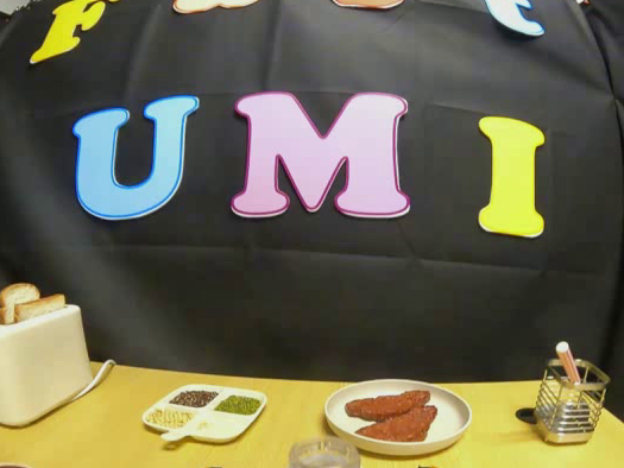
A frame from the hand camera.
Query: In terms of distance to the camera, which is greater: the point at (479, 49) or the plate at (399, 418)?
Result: The point at (479, 49).
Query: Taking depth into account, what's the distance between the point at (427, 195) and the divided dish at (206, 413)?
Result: 60.1 cm.
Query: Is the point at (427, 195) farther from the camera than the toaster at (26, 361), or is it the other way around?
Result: The point at (427, 195).
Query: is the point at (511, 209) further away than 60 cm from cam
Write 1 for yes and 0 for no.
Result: 1
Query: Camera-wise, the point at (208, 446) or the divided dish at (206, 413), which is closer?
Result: The point at (208, 446).
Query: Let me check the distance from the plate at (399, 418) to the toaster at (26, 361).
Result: 52.6 cm.
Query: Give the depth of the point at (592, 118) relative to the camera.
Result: 76.0 cm.
